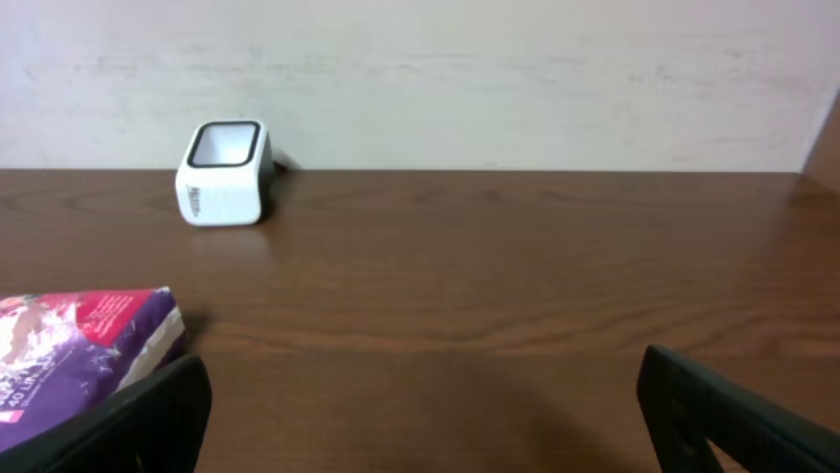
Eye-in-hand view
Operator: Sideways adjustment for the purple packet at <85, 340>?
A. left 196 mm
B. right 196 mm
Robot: A
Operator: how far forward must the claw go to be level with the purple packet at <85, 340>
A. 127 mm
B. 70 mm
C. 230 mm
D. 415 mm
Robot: A
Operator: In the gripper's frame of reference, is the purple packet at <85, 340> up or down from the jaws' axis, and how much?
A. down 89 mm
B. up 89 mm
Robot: A
